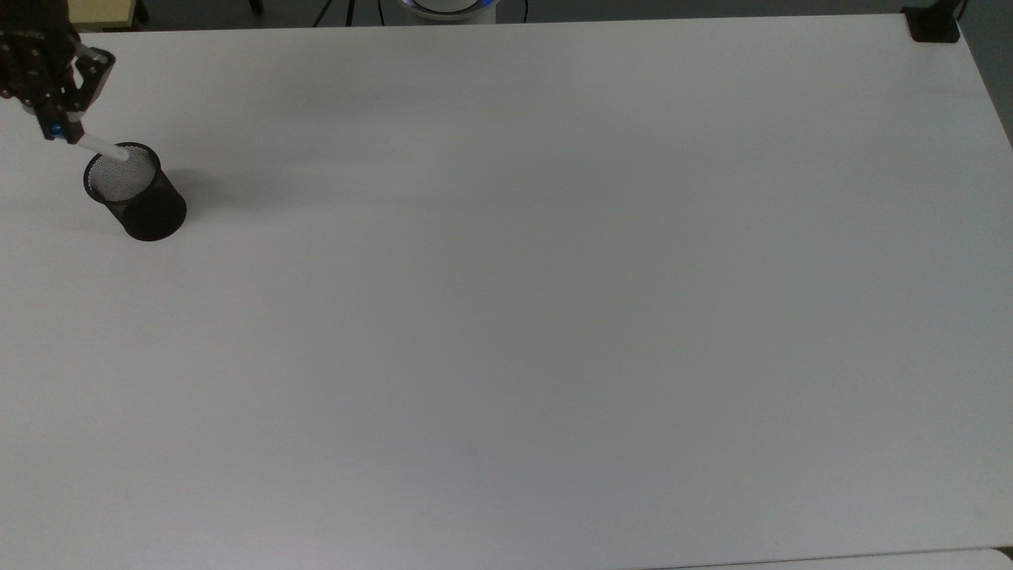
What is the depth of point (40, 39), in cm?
60.4
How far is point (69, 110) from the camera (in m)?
0.660
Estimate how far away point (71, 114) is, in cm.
66.2
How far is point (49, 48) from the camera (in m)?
0.609
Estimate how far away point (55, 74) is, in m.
0.629
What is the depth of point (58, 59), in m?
0.617
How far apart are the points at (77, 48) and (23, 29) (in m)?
0.044
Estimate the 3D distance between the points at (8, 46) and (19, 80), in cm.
3.3
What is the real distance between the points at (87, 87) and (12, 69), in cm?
6.1
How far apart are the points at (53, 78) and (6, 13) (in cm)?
7.2
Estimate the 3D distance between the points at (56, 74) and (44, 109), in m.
0.055
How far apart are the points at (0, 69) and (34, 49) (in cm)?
7.9
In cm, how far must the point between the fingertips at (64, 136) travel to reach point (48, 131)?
1.5
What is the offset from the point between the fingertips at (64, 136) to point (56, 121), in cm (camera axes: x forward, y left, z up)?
-0.4, 0.5, 1.4
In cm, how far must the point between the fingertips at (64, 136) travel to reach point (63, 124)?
2.8
